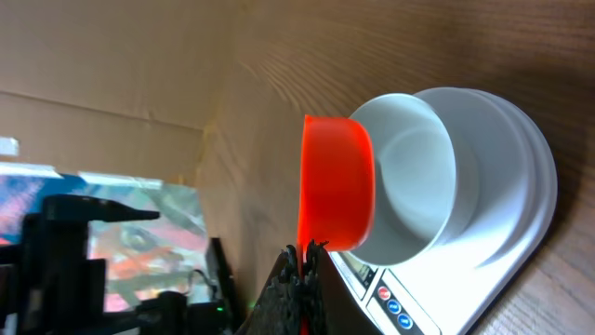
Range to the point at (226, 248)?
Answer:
Close to 0.685 metres.
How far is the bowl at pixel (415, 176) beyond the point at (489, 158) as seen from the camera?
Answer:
About 0.045 metres.
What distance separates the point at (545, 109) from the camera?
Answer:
Its depth is about 0.201 metres.
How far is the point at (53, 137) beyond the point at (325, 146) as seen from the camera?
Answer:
Approximately 0.704 metres.
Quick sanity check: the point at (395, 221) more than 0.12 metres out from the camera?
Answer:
yes
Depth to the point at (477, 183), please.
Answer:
Approximately 0.188 metres.
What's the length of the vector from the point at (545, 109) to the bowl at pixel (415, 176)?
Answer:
Around 0.094 metres.
